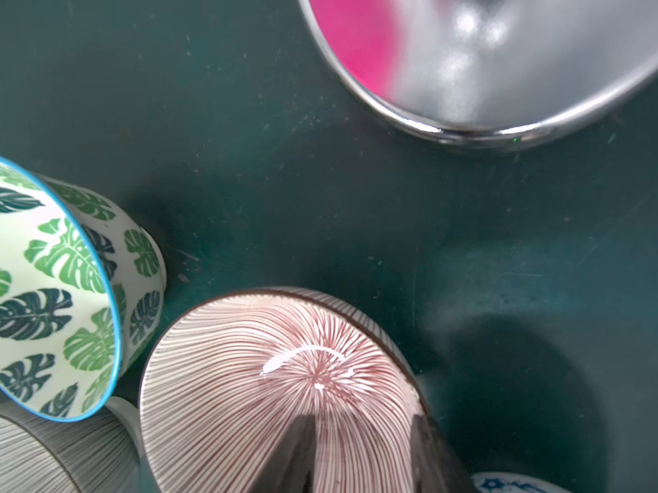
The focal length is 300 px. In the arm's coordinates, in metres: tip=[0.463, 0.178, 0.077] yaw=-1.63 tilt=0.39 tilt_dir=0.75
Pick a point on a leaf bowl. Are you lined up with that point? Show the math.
Leaf bowl: at (49, 268)
Where the gripper would land: (377, 374)
Error right in the picture ≈ -0.206 m
Error up in the picture ≈ 0.029 m
Picture right, in the arm's axes = (cos(yaw), sin(yaw)) = (cos(-1.63), sin(-1.63)) = (-0.059, -0.998)
Picture up, in the arm's axes = (-sin(yaw), cos(yaw)) = (0.998, -0.059)
Move = error right · picture right + error up · picture up = -0.206 · (-0.059, -0.998) + 0.029 · (0.998, -0.059) = (0.041, 0.204) m
Goal = tip + move = (0.463, 0.178) + (0.041, 0.204) = (0.504, 0.382) m
Distance to move = √(0.041² + 0.204²) = 0.208 m
Lined up (within 0.02 m)? 0.208 ≥ 0.02, so no
